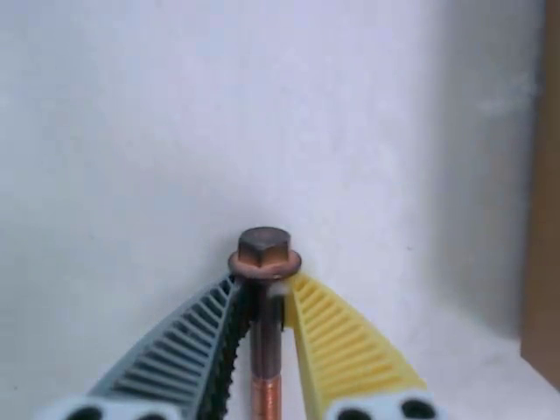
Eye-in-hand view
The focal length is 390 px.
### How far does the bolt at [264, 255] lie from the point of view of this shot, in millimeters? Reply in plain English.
Roughly 114 mm.

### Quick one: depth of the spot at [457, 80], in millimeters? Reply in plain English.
It's roughly 135 mm from the lens.

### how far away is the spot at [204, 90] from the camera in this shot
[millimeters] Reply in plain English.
It's 145 mm away.

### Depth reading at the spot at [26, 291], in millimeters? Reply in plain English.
155 mm.

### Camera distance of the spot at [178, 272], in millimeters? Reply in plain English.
153 mm.

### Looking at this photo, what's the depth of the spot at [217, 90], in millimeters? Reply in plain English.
145 mm, roughly.

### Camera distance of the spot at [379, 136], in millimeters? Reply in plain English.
The depth is 142 mm.

